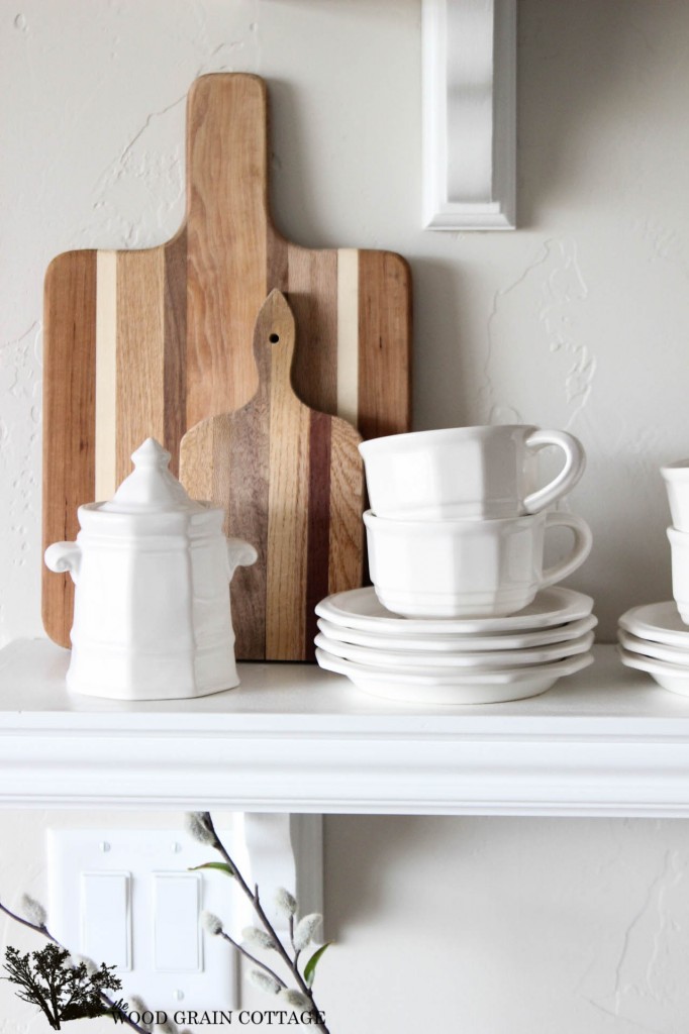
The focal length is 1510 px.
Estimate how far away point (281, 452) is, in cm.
92.6
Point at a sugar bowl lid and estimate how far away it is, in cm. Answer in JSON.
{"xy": [152, 487], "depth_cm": 84.3}
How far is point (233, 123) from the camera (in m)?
0.939
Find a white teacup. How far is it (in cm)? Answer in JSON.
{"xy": [466, 563], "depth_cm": 81.2}
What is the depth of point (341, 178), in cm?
95.4
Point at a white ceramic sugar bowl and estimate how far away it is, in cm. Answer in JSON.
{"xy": [152, 590], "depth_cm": 82.9}
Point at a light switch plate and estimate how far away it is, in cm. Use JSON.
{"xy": [146, 911], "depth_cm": 99.1}
